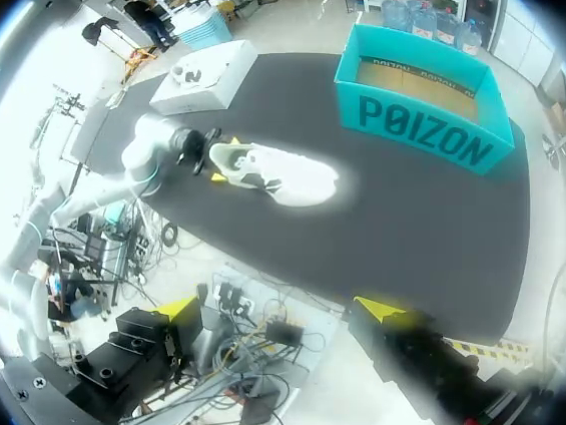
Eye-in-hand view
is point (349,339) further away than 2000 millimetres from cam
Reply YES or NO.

NO

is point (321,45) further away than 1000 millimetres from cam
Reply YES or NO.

NO

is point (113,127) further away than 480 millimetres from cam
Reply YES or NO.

YES

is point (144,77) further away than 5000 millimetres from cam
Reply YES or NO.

NO

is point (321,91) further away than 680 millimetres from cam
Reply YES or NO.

NO

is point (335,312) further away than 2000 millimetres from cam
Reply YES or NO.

NO

